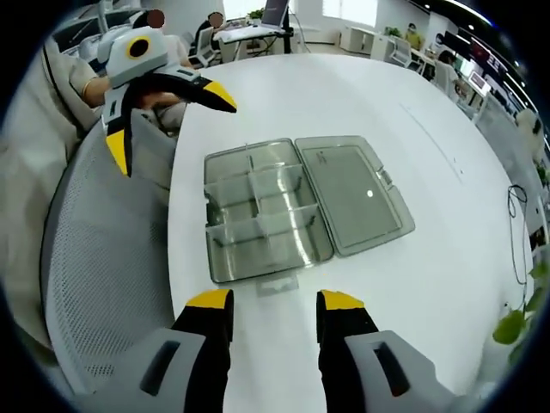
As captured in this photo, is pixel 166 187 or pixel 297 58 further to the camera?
pixel 297 58

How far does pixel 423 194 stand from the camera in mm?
229

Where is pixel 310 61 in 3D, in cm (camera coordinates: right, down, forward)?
(13.0, -55.4, 50.1)

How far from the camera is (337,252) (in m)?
0.162

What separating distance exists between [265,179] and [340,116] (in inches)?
9.45

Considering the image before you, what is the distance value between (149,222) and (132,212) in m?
0.041

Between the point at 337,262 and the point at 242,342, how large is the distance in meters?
0.142

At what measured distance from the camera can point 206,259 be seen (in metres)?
0.206

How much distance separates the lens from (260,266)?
0.199 meters

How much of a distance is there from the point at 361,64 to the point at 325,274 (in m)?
0.813

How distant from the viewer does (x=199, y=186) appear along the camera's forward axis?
0.257 m

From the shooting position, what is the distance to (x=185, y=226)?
0.747 feet

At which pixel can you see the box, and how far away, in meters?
(296, 249), 0.205 meters

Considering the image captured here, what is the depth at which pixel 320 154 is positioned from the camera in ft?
0.770

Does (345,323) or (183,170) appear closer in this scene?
(345,323)

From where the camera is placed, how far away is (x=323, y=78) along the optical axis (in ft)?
1.356

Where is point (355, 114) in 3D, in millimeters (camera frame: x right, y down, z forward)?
(171, -207, 324)
